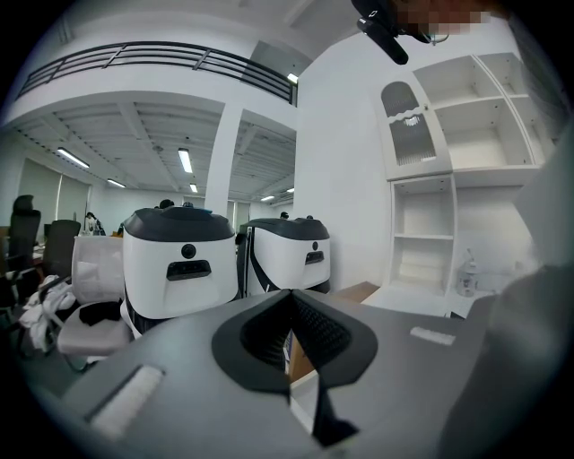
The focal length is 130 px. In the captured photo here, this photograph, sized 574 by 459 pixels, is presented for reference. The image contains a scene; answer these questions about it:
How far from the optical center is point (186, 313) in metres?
0.384

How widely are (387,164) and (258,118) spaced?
1.555m

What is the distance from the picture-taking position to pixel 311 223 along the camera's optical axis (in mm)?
797

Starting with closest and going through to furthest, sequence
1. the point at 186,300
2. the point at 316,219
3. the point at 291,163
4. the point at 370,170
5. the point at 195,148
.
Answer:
the point at 186,300 → the point at 370,170 → the point at 316,219 → the point at 195,148 → the point at 291,163

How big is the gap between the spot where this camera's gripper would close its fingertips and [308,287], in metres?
0.702

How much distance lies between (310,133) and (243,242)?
139.2 centimetres

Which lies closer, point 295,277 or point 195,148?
point 295,277

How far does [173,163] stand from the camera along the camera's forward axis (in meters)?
2.564

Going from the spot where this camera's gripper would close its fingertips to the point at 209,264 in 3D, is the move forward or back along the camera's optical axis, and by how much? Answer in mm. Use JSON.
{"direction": "forward", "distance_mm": 368}

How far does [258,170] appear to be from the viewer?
3356mm

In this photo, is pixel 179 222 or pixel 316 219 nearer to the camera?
pixel 179 222

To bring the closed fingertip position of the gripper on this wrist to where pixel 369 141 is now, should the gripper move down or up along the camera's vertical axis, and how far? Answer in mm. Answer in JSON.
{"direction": "up", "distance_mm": 683}

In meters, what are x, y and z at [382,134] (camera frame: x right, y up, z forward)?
(0.467, 0.469, 0.520)

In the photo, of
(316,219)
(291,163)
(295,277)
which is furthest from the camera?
(291,163)

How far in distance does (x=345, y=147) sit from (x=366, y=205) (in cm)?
53.8

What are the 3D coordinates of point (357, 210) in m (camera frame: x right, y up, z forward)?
(0.491, 0.123, 0.916)

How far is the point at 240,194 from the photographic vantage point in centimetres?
507.2

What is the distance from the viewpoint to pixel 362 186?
0.878 meters

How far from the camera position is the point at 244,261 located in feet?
2.835

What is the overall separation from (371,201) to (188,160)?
296.0cm

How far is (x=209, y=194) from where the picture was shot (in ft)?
3.524

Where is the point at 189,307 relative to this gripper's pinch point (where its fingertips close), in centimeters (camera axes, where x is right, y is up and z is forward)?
(-38.8, -25.5, 29.0)

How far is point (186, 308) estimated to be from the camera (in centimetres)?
39.0

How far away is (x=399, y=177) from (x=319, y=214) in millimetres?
792

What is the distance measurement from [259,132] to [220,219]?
2.002 m

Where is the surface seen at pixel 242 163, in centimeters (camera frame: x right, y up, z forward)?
(-111.8, 151.7, 295.3)

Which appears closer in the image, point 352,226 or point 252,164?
point 352,226
